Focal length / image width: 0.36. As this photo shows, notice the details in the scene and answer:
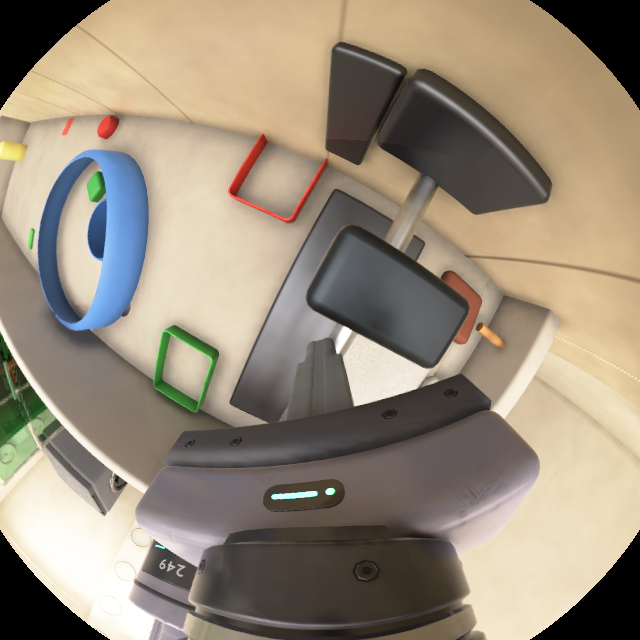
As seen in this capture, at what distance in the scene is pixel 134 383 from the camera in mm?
323

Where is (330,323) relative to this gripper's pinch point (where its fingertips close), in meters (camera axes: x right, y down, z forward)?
(0.012, -0.022, 0.135)

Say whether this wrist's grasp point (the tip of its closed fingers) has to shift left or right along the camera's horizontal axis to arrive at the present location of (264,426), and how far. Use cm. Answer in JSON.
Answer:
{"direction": "left", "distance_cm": 2.2}

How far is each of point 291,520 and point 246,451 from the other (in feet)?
0.101

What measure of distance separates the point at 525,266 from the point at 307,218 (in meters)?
0.288

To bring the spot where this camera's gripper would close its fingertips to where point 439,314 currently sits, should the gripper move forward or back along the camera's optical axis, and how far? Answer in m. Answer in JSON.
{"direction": "back", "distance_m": 0.071}

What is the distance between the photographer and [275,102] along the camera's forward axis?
0.149 meters

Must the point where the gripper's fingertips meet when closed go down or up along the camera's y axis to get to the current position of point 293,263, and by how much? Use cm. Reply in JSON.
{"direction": "up", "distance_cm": 10.2}

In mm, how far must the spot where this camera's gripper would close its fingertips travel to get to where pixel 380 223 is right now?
200

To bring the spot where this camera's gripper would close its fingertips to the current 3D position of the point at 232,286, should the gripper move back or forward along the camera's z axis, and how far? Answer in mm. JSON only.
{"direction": "forward", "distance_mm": 133}

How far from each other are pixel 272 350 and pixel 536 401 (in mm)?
2106

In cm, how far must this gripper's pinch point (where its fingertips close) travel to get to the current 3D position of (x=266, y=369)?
18.2

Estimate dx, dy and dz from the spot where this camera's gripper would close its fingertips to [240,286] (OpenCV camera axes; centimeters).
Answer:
(-11.7, -7.5, 13.3)

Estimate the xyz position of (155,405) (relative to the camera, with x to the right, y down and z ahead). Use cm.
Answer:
(-29.1, 15.1, 31.7)

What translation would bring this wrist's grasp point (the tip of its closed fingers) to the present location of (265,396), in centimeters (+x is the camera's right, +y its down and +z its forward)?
(-9.0, 9.7, 16.7)

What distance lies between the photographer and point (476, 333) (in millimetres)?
350

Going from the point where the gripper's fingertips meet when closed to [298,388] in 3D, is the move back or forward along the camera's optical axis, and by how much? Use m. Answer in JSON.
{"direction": "back", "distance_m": 0.070}

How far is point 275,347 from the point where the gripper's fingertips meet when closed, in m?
0.160

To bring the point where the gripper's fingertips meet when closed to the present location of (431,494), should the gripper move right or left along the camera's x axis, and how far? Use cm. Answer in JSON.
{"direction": "right", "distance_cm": 1.9}

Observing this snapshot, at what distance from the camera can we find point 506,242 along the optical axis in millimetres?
181
